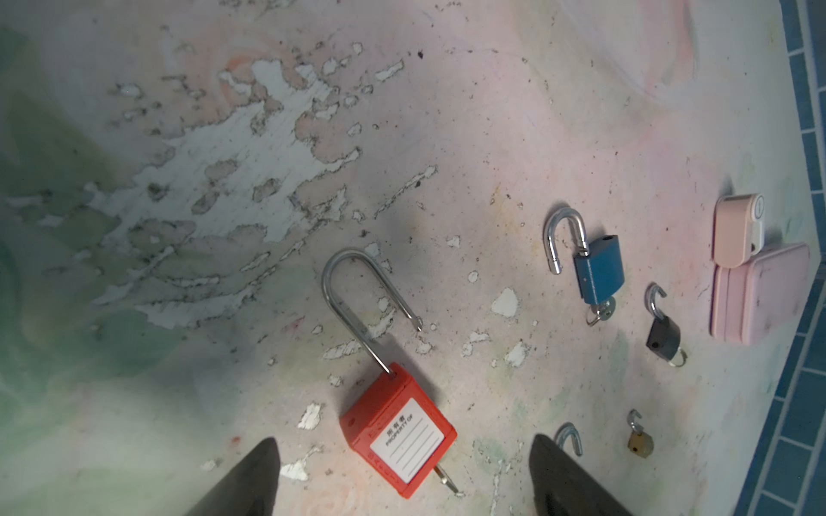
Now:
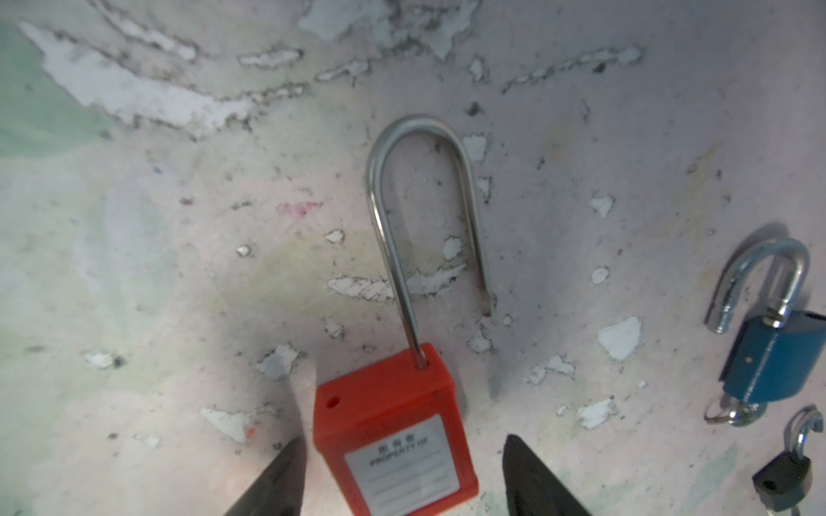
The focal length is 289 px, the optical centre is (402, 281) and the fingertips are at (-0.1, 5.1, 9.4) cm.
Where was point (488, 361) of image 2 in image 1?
[434, 356]
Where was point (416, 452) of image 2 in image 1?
[409, 425]
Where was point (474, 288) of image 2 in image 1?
[405, 318]
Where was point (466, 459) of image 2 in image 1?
[439, 416]
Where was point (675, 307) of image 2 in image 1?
[527, 271]
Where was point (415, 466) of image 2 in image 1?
[412, 434]
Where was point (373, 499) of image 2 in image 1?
[397, 466]
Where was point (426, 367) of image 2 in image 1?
[395, 376]
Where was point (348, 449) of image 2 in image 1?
[370, 442]
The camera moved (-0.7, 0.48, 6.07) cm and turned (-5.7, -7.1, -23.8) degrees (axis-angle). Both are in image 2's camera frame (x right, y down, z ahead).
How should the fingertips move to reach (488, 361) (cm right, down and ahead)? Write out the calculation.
In image 1: (434, 356)
Lens distortion: small
With the camera's turn undone = (434, 356) rotated by (5.7, 7.1, 23.8) degrees = (442, 341)
Shift in x = 442 - 488 = -46 px
Pixels from centre = 442 - 402 = 40 px
Depth = (focal length * move right - pixels from centre * move ahead) / shift = (289 * (-0.7) - 40 * 6.07) / (-46) = (-202.3 - 242.8) / (-46) = -445.1 / (-46) = 9.7 cm
Right of the camera ~ 2.9 cm
Down from the camera ~ 2.5 cm
Offset = (right, down, depth) - fingertips = (2.9, 2.5, 9.7) - (-0.1, 5.1, 9.4) = (3.0, -2.6, 0.3) cm
If I closed now, would that point be between the fingertips? no
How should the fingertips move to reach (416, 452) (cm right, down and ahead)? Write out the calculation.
In image 1: (409, 425)
Lens distortion: small
With the camera's turn undone = (409, 425) rotated by (5.7, 7.1, 23.8) degrees = (392, 389)
Shift in y = 389 - 452 = -63 px
Pixels from centre = 389 - 281 = 108 px
Depth = (focal length * move down - pixels from centre * move ahead) / shift = (289 * 0.48 - 108 * 6.07) / (-63) = (138.72 - 655.56) / (-63) = -516.84 / (-63) = 8.2 cm
Right of the camera ~ 0.4 cm
Down from the camera ~ 4.5 cm
Offset = (right, down, depth) - fingertips = (0.4, 4.5, 8.2) - (-0.1, 5.1, 9.4) = (0.5, -0.6, -1.2) cm
If I closed now, would that point be between the fingertips? maybe
